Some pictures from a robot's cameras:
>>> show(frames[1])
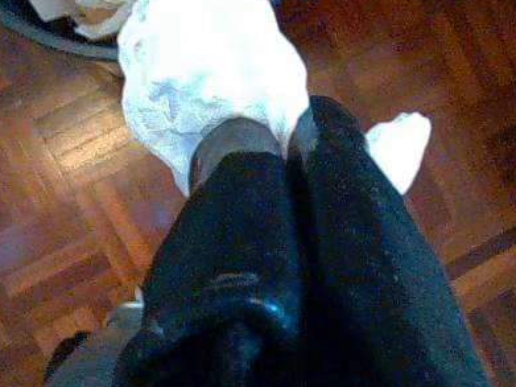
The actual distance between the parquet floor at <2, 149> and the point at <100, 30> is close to 26.5cm.
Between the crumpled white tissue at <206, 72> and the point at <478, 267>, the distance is 67.2cm.
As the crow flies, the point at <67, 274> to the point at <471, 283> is 50.8cm.
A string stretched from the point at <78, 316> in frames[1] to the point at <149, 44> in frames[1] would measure 61.9cm.
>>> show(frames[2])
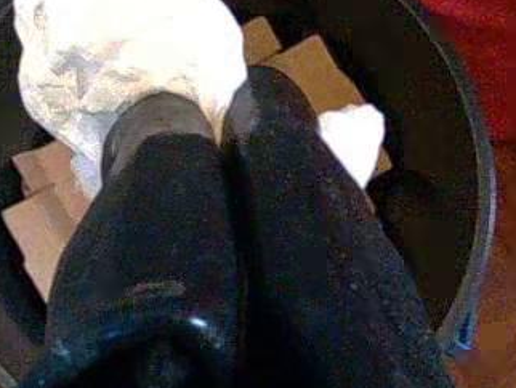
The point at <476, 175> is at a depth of 32.8cm.
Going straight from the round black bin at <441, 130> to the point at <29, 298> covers 24.5cm.
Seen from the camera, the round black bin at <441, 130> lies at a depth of 35.2cm.
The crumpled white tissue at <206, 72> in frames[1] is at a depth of 8.7cm.
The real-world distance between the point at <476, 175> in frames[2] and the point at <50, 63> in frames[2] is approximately 27.5cm.
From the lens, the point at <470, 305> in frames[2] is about 30.9cm away.
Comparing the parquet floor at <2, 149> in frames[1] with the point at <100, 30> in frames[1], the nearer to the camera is the point at <100, 30> in frames[1].
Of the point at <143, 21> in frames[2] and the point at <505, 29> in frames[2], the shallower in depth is the point at <143, 21> in frames[2].
